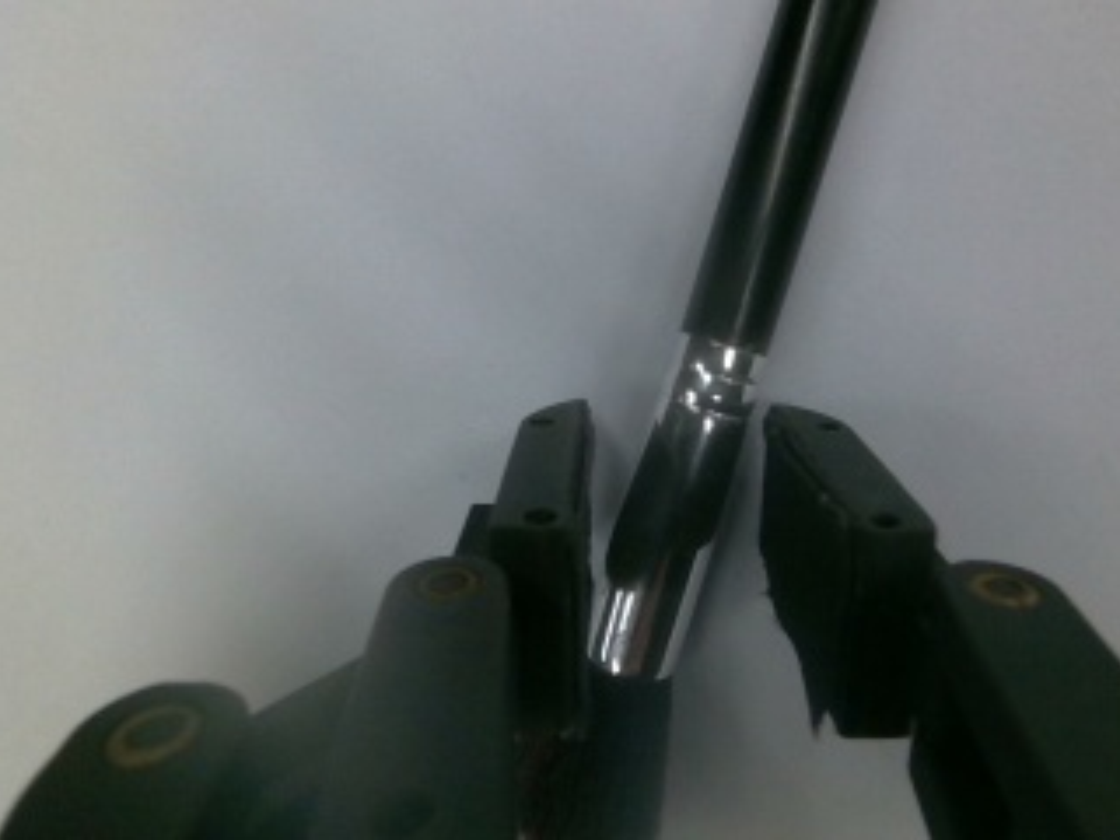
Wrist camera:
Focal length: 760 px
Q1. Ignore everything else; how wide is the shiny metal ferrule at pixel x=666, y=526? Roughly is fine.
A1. My estimate is 11 millimeters.

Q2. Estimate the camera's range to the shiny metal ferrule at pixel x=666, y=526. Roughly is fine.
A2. 88 millimeters.

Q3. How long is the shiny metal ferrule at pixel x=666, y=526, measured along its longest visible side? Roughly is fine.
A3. Maybe 39 millimeters.

